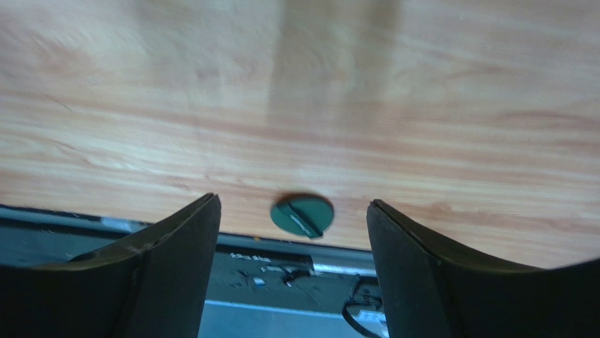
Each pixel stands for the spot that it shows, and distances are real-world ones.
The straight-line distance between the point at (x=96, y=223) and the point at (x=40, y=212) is 52 mm.
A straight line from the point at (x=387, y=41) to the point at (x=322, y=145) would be 75 mm long.
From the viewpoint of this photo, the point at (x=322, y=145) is 201 mm away.
